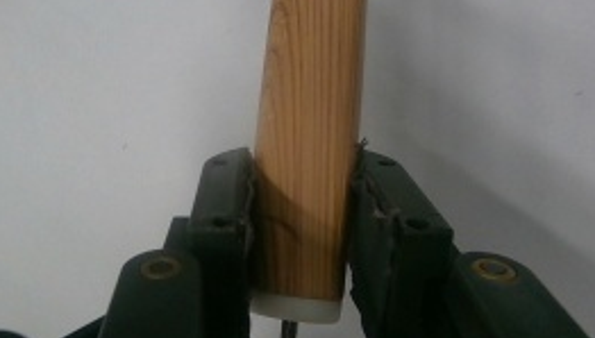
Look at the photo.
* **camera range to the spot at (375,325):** 8.1 cm
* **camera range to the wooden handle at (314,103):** 9.8 cm
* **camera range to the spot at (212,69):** 16.8 cm
